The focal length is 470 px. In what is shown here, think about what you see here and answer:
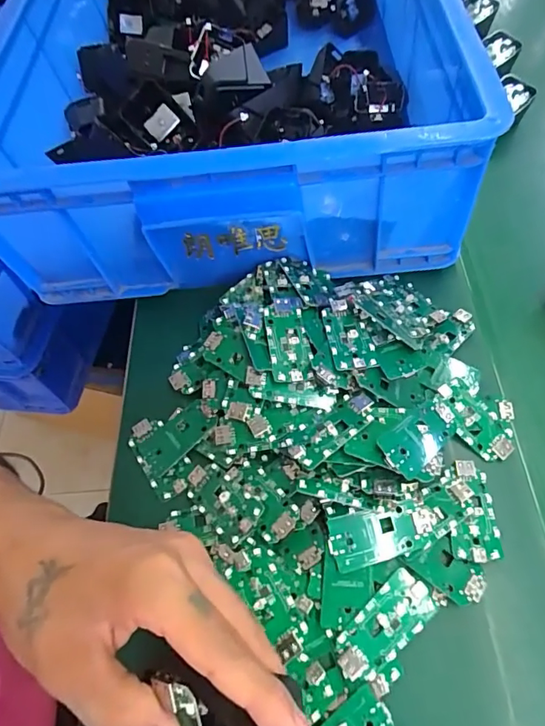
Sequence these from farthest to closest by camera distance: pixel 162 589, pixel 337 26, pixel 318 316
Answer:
pixel 337 26 → pixel 318 316 → pixel 162 589

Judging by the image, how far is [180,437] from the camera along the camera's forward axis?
357mm

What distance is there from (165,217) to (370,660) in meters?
0.308

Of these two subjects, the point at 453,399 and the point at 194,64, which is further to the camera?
the point at 194,64

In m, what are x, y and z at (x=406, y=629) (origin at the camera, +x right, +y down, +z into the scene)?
(0.081, 0.156, 0.277)

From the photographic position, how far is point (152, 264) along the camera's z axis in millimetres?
403

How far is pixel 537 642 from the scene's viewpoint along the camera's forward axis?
275mm

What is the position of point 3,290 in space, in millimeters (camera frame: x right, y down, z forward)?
(-307, -86, 567)

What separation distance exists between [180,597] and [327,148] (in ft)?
0.846

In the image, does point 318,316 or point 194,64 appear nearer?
point 318,316

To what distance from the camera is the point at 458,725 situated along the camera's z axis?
0.850 ft

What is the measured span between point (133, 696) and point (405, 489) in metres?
0.180

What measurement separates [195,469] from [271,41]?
1.828 feet

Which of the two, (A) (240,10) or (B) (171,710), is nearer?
(B) (171,710)

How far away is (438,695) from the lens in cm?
26.6

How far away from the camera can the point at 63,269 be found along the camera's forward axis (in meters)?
0.407

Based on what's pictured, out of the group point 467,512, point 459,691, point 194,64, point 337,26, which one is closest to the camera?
point 459,691

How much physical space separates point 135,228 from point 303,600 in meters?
0.285

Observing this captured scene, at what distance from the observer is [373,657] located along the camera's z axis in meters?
0.274

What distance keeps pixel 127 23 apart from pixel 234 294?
42.3cm

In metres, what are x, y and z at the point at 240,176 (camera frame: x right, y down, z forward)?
(-0.019, -0.124, 0.305)

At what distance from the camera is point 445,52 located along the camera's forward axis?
452 mm

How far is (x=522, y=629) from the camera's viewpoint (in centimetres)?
27.8
